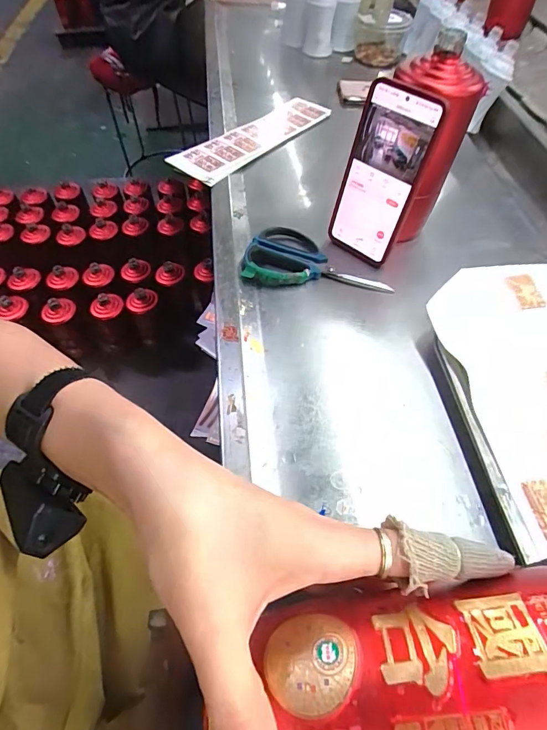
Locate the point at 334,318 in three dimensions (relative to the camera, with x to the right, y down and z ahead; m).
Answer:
(0.065, -0.049, 0.442)

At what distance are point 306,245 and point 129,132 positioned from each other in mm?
1753

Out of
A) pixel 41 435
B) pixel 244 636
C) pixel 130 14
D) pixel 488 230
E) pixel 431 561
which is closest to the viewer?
pixel 244 636

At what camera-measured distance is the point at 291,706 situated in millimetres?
162

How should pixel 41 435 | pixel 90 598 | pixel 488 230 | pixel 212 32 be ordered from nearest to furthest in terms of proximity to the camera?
pixel 41 435
pixel 90 598
pixel 488 230
pixel 212 32

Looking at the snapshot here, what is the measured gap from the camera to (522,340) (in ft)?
1.31

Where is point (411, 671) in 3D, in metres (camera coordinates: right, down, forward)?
(0.053, 0.118, 0.161)

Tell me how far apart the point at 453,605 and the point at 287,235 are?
415mm

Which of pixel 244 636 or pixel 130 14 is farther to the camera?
pixel 130 14

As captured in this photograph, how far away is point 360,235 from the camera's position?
1.574ft

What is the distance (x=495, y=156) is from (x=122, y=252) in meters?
0.94

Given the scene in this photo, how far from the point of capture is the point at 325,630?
0.18m

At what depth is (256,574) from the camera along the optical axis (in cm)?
16.6

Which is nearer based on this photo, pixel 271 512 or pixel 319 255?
pixel 271 512

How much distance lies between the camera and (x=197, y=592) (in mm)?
155

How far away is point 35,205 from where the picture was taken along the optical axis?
1.24 metres

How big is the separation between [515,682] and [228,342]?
0.32m

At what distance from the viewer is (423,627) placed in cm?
17.3

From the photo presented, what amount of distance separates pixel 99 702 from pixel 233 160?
2.031 feet

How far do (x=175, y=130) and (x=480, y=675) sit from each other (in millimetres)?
2076

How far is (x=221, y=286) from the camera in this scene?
0.45m

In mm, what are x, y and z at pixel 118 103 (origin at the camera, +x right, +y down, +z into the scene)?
(-592, -1000, 1602)

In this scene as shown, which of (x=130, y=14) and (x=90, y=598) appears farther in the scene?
(x=130, y=14)
